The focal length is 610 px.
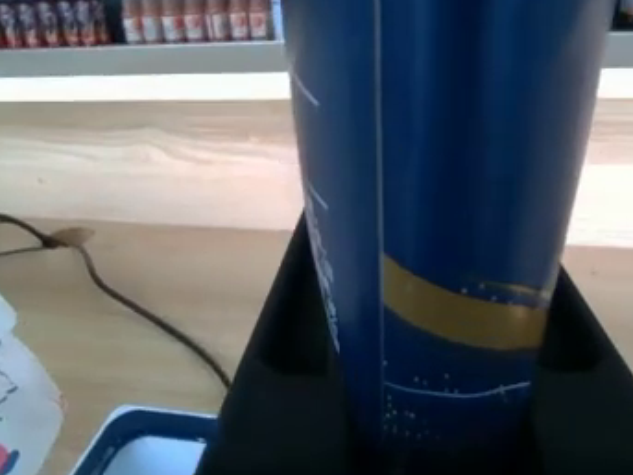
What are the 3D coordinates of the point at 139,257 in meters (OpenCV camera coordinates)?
(-0.153, 0.017, 0.543)

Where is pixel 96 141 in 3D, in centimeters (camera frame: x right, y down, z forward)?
(-20.2, -9.0, 57.4)

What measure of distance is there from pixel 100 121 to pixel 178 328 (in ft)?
0.747

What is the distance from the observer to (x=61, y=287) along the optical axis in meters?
0.516

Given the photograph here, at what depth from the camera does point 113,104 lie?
0.544m

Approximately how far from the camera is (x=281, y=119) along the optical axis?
1.604 ft

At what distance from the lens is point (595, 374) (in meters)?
0.078

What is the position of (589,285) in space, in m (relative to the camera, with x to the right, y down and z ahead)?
(0.191, 0.034, 0.405)

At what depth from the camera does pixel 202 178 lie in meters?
0.551

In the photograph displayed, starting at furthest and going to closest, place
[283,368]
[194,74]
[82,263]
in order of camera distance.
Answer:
[82,263] > [194,74] > [283,368]

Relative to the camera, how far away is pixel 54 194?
0.631m

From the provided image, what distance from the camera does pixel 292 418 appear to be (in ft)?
0.243

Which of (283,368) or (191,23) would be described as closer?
(283,368)

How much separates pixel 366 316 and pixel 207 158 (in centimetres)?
48.7

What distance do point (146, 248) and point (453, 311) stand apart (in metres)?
0.520

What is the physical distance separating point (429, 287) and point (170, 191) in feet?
1.756

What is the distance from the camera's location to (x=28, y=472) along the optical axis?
30.0 cm

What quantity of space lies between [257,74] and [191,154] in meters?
0.171

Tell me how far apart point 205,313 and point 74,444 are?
0.127 meters

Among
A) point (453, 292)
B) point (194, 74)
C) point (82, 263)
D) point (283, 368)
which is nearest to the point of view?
point (453, 292)

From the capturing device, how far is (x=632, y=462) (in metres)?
0.067

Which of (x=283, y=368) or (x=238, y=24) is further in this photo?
(x=238, y=24)

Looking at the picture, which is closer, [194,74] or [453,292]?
[453,292]
